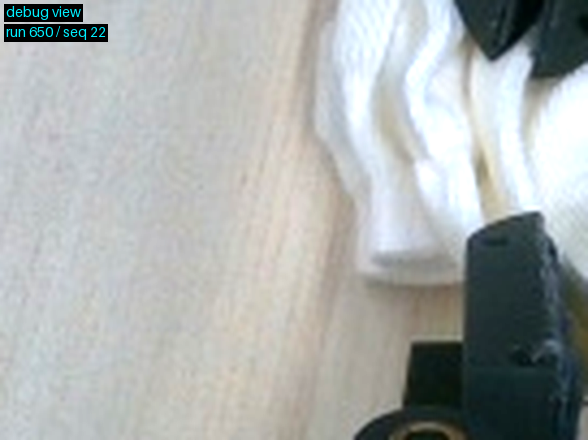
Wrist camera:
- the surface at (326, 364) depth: 0.133 metres
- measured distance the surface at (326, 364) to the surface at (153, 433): 0.025 metres
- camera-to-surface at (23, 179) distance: 0.144 metres
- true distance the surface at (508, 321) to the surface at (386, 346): 0.057 metres
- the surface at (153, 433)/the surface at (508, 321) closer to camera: The surface at (508, 321)
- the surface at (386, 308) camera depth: 0.134 metres
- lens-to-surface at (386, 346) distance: 0.133 metres
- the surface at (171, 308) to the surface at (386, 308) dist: 0.030 metres
